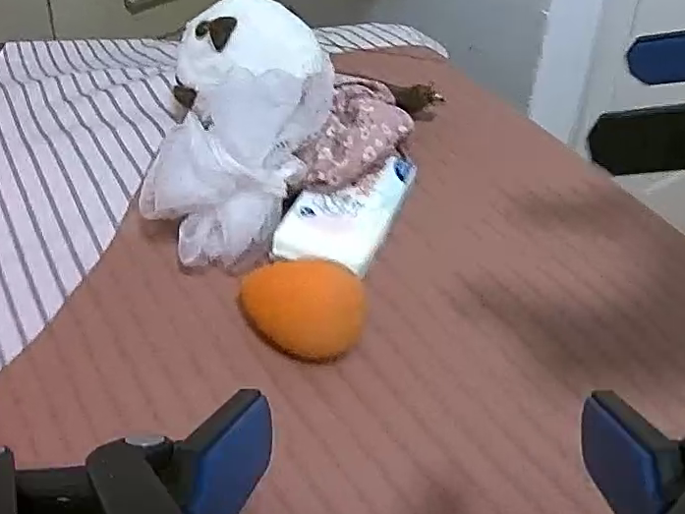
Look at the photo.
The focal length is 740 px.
Q: The gripper's maximum opening is 30 millimetres. Is the orange egg-shaped sponge too wide to go between the fingers?
A: Yep.
Q: Considering only the image's vertical axis, to reach the orange egg-shaped sponge, which way does the white plush toy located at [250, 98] need to move?
A: Down.
